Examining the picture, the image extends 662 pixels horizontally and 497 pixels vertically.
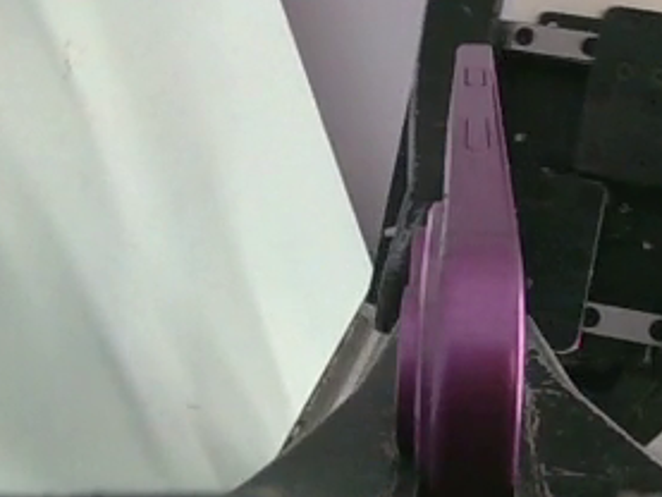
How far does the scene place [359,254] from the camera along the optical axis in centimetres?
77.6

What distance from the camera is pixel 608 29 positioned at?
0.840ft

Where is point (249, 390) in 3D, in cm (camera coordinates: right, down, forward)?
(-4.8, 8.6, 58.5)

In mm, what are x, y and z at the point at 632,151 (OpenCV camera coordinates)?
(83, -27, 249)

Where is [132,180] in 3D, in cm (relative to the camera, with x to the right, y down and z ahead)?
(-10.2, -3.6, 50.7)

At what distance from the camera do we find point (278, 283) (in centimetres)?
64.0

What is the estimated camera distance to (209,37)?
1.971ft

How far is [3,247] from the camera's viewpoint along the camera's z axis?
0.418 metres

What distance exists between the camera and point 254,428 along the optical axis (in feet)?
1.922

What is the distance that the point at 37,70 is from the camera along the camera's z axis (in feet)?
1.485

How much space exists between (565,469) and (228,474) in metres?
0.488

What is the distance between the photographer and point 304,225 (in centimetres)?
68.7

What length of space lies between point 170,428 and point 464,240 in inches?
17.16

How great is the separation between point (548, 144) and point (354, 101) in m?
0.517

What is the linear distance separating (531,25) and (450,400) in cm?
20.3

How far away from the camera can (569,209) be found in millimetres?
251

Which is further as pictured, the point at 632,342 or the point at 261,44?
the point at 261,44

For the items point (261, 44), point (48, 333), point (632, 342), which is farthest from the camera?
point (261, 44)

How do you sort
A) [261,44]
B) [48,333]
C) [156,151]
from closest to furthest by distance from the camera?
[48,333] → [156,151] → [261,44]

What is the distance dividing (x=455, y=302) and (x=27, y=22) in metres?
0.409

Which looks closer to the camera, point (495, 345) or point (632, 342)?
point (495, 345)

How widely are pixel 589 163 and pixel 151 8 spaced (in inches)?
14.14

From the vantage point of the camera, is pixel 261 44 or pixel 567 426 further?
pixel 261 44
